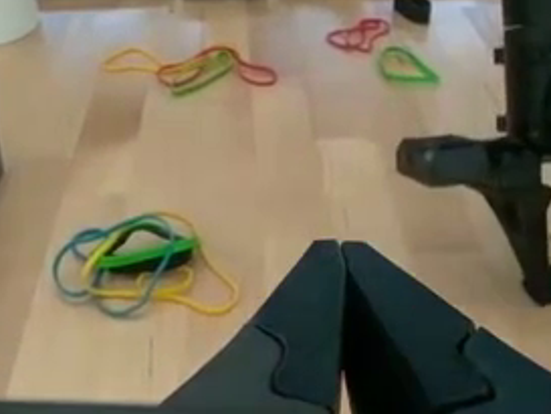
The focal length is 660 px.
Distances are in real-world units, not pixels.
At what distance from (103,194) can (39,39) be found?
0.890 feet

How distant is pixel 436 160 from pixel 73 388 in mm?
229

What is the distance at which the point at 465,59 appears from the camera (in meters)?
0.628

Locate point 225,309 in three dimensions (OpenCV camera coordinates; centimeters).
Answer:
(-3.0, 6.0, 39.1)

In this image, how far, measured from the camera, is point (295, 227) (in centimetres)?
44.6

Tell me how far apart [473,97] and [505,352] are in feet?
1.761

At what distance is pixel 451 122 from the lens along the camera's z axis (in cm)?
54.4

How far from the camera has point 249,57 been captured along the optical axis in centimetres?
62.5

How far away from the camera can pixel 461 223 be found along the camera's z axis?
17.77 inches

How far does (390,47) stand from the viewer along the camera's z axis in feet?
2.115

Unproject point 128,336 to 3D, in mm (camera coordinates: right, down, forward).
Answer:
(-84, 73, 377)

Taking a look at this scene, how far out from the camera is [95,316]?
1.268 feet

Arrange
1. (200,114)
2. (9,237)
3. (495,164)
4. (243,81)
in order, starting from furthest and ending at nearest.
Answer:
1. (243,81)
2. (200,114)
3. (9,237)
4. (495,164)

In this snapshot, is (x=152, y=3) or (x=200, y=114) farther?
(x=152, y=3)

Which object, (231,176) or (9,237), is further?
(231,176)

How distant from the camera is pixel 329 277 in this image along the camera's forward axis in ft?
0.298

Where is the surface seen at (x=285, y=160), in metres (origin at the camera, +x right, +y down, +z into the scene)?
(0.008, -0.036, 0.504)

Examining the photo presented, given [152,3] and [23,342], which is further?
[152,3]

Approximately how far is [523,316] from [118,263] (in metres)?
0.243

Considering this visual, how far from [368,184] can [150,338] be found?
0.644 ft

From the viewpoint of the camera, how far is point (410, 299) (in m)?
0.083

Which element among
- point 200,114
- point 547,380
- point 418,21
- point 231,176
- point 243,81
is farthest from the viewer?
point 418,21

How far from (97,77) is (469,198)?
347 mm
